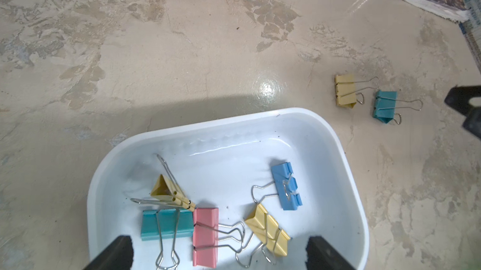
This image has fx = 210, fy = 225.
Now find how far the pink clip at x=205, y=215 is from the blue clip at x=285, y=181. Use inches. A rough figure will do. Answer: 4 in
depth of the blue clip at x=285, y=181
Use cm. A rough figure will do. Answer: 25 cm
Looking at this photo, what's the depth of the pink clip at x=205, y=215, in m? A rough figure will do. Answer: 0.22 m
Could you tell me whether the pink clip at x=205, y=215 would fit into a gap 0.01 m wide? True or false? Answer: false
